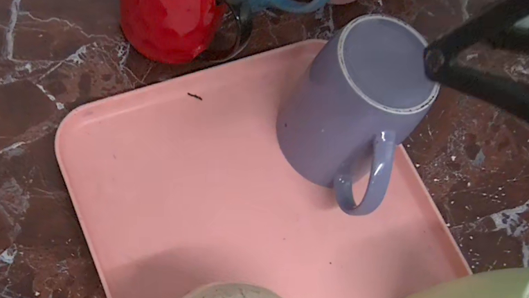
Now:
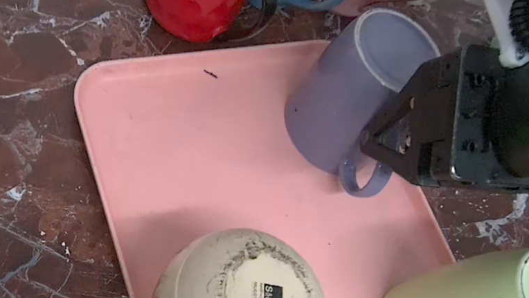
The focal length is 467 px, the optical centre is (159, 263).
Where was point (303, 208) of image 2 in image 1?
[301, 229]
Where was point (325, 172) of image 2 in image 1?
[321, 187]
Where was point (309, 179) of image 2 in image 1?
[306, 196]
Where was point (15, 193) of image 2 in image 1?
[7, 256]
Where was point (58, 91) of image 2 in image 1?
[40, 141]
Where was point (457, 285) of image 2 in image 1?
out of view
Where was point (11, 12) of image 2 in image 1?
out of view
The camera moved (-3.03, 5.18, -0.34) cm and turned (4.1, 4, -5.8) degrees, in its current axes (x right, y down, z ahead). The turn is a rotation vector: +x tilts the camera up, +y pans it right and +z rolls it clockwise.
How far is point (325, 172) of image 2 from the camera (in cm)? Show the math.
Match in image 1: (321, 187)
Lens distortion: small, but non-square pixels can throw off triangulation
Depth by eye: about 39.2 cm
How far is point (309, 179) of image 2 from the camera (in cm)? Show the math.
Match in image 1: (306, 196)
Lens distortion: small, but non-square pixels can throw off triangulation
Depth by eye: about 38.6 cm
